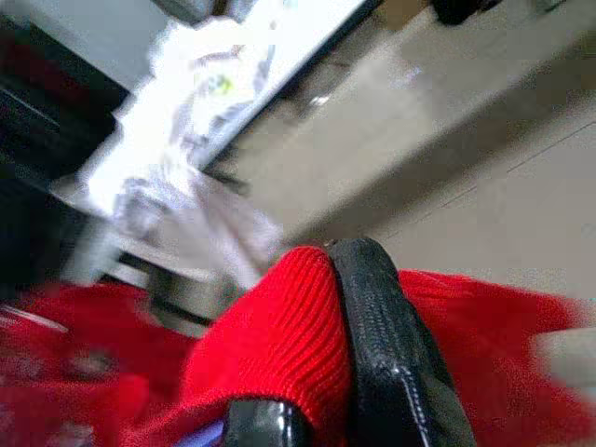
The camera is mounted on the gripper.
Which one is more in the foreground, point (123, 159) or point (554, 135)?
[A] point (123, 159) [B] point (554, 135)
[A]

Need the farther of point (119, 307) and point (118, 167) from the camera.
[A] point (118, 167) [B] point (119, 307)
[B]

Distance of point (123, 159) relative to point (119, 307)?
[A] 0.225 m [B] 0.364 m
[B]

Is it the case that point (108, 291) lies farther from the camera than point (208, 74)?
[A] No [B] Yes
[B]

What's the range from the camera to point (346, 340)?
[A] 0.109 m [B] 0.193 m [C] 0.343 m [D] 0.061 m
[D]

